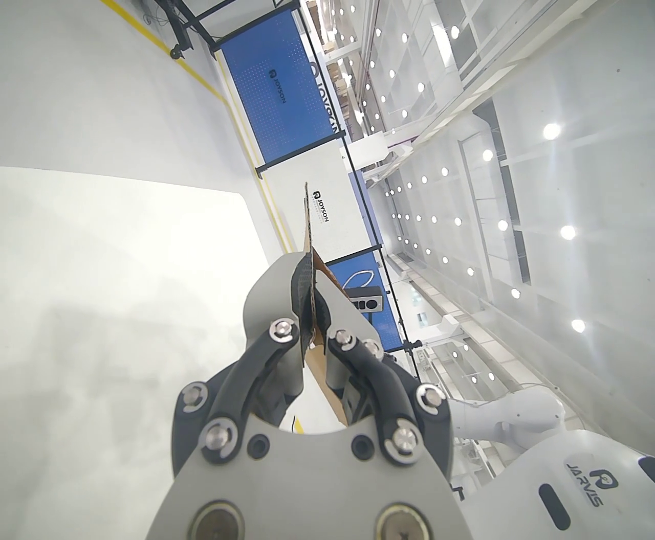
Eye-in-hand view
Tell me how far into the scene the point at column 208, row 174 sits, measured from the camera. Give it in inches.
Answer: 73.9 inches
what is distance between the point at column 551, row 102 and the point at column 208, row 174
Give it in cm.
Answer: 445.9 centimetres
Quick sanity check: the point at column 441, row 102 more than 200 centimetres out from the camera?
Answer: Yes
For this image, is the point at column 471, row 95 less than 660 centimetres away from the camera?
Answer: Yes
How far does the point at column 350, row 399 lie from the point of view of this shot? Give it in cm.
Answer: 8.5 centimetres
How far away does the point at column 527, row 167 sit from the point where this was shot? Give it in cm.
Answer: 374.1 centimetres
